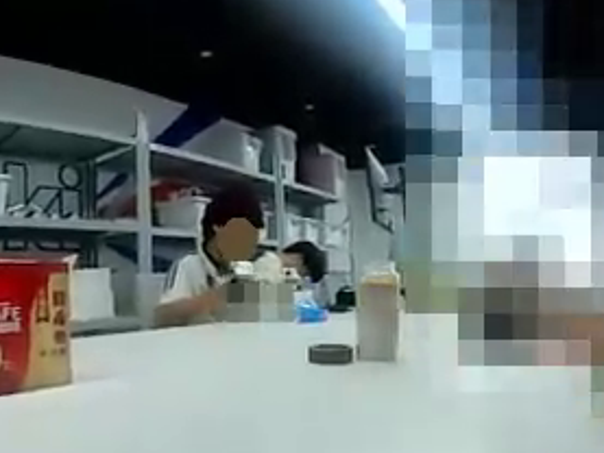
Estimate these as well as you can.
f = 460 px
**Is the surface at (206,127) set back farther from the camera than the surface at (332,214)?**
no

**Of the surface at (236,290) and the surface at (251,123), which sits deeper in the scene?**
the surface at (251,123)

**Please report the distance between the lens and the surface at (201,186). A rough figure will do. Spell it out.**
four hundred centimetres

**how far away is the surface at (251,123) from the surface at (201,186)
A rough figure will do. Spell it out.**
one hundred ten centimetres

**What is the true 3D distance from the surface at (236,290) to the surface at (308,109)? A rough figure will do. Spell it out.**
three hundred thirty-three centimetres

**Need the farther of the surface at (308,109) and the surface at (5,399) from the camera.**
the surface at (308,109)

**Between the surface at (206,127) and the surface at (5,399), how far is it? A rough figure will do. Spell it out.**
four hundred eleven centimetres

